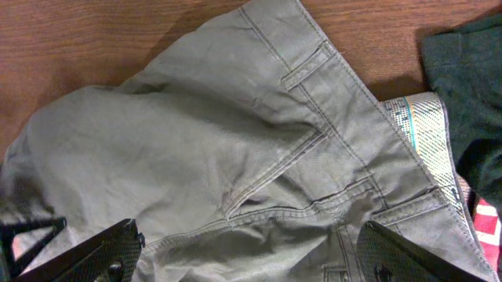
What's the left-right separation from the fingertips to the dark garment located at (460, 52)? Right 15.3 centimeters
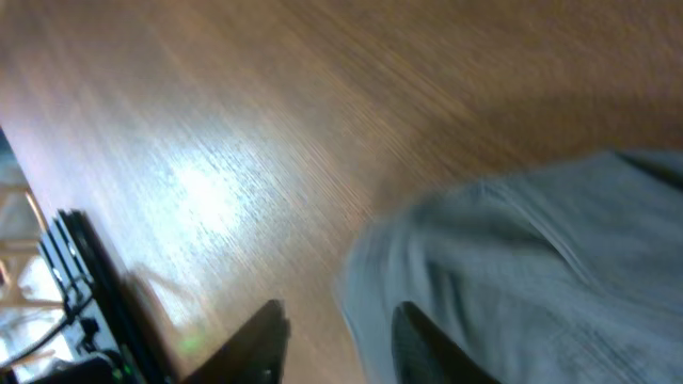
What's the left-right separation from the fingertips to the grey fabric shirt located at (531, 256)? Right 11.0 centimeters
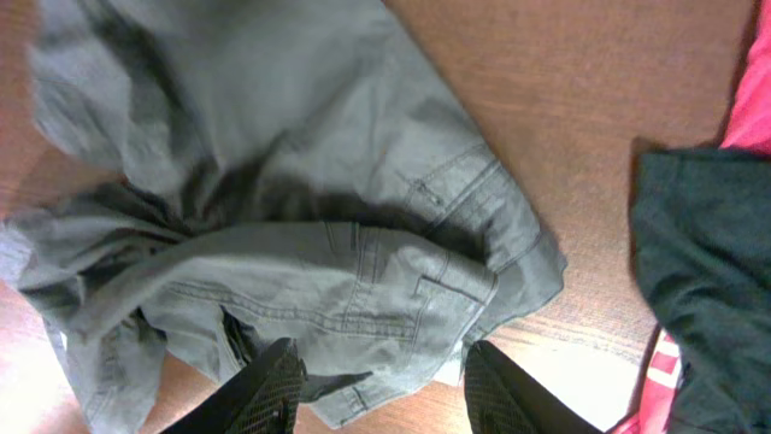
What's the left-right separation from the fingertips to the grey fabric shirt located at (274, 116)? Left 8.9 centimeters
